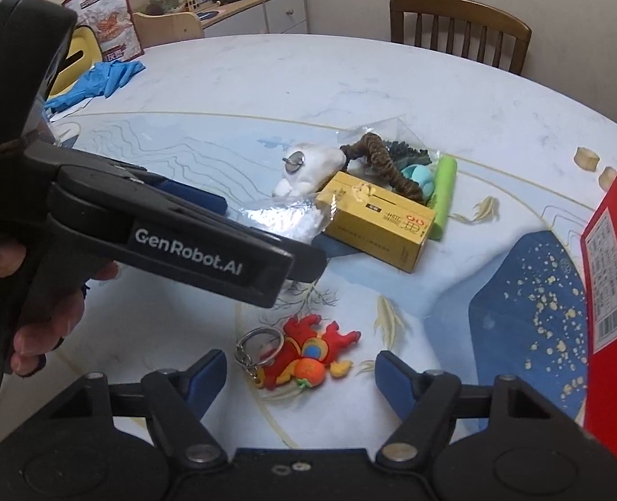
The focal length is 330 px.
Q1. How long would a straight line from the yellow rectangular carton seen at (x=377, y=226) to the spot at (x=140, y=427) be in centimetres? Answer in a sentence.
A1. The segment joining the yellow rectangular carton seen at (x=377, y=226) and the spot at (x=140, y=427) has a length of 17.4 centimeters.

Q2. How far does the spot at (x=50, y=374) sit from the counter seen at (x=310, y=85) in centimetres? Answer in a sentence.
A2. Going straight from the counter seen at (x=310, y=85) to the spot at (x=50, y=374) covers 40.0 centimeters.

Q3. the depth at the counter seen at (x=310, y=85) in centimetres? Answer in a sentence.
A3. Seen from the camera, the counter seen at (x=310, y=85) lies at a depth of 37.9 centimeters.

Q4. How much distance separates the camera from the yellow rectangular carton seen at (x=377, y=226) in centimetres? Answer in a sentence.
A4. The z-distance from the camera to the yellow rectangular carton seen at (x=377, y=226) is 19.1 centimeters.

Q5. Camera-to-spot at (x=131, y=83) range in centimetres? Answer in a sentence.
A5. The image puts the spot at (x=131, y=83) at a depth of 49.3 centimeters.

